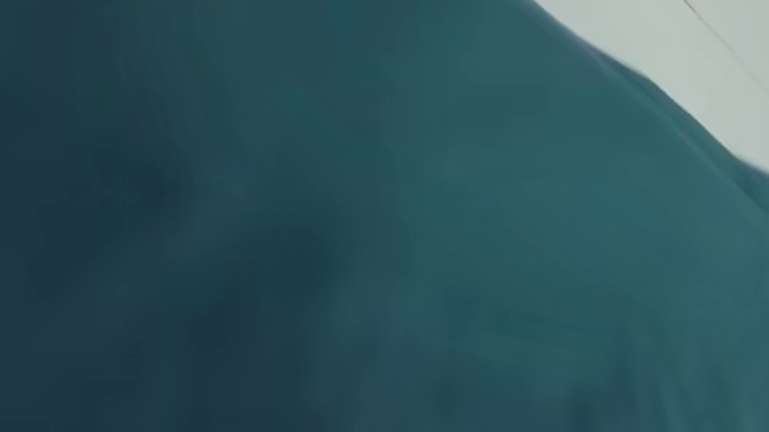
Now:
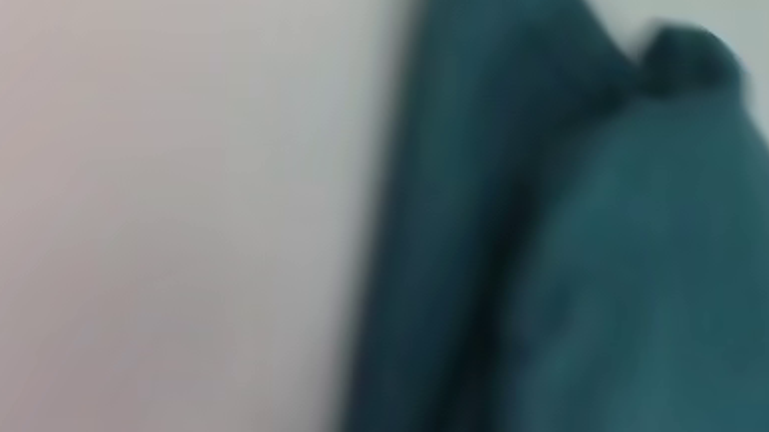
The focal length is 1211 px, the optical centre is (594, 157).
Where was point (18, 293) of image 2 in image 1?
out of view
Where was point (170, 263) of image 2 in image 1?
out of view
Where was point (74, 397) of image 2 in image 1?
out of view
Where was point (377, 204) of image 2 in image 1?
out of view
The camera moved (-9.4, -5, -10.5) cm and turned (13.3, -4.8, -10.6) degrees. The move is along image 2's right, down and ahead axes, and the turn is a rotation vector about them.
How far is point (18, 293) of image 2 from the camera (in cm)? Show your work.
In image 1: out of view, so can't triangulate
Depth ≈ 14.0 cm
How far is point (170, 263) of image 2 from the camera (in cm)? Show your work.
In image 1: out of view, so can't triangulate
Depth ≈ 16.0 cm
